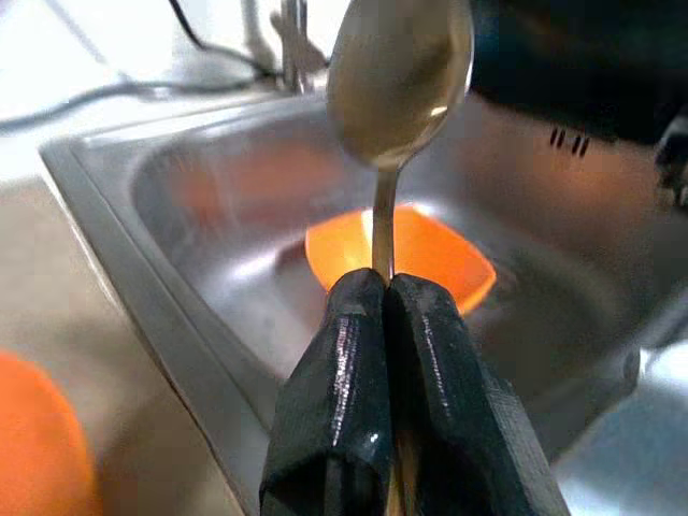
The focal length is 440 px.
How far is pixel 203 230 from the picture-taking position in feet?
1.411

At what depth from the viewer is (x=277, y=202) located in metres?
0.499

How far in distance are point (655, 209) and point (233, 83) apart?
1.555 ft

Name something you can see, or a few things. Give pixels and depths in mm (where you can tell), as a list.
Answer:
- orange bowl (409, 253)
- metal spoon (398, 76): 129 mm

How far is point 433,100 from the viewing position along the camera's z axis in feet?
0.407

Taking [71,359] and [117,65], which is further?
[117,65]

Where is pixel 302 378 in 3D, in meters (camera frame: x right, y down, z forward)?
(-0.007, 0.018, 0.067)

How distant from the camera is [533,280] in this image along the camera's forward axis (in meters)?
0.544

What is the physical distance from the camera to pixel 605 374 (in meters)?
0.200

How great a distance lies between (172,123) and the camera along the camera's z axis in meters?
0.404

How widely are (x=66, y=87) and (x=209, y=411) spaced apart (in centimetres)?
38.2

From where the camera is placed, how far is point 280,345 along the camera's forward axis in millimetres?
433

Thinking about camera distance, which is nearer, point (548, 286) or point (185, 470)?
point (185, 470)

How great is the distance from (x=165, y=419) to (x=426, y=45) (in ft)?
0.519

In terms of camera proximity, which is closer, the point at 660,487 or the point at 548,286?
the point at 660,487

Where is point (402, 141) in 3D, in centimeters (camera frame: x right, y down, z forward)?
(1.6, -3.5, 12.8)

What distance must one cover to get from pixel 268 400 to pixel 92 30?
0.407 m

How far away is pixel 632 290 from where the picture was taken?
19.03 inches
